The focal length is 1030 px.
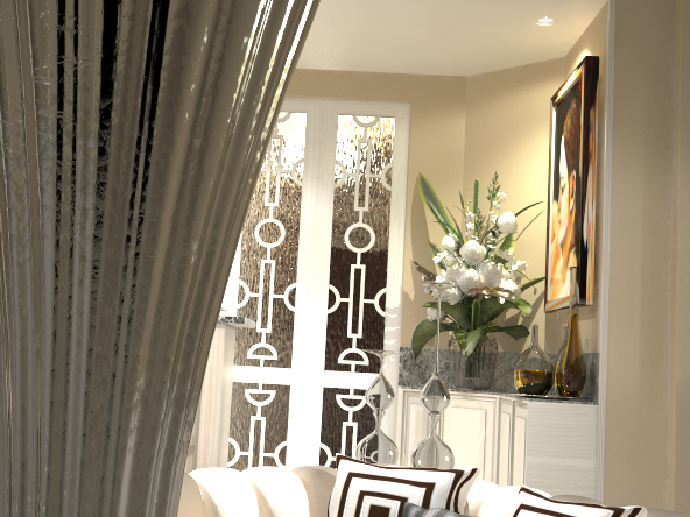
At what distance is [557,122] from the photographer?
413 cm

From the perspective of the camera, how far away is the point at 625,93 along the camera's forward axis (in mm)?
3556

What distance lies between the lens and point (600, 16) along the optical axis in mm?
3726

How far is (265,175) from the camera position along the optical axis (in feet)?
15.2

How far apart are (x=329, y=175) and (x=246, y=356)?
889mm

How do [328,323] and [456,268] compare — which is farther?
[328,323]

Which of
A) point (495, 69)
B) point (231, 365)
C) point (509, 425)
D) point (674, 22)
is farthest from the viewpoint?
point (495, 69)

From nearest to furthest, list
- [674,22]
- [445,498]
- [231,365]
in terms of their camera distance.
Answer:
1. [445,498]
2. [231,365]
3. [674,22]

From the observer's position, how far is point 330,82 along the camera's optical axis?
4655mm

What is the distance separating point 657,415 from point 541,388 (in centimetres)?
38

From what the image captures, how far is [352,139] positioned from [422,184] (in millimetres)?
381

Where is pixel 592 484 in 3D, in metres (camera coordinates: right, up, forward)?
(0.81, -0.74, 3.43)

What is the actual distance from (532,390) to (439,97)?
63.6 inches

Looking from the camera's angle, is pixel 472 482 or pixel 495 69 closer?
pixel 472 482

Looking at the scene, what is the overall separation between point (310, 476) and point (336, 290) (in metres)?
2.63

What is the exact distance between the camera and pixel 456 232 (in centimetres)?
435

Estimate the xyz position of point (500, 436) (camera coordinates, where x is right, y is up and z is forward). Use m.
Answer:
(0.59, -0.68, 3.97)

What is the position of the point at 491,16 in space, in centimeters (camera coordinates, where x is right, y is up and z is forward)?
(54, 90, 386)

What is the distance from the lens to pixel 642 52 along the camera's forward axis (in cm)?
357

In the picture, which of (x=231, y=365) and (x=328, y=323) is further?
(x=328, y=323)

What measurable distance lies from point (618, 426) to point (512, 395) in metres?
0.47

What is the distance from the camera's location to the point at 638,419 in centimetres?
344

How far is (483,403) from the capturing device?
4127 millimetres
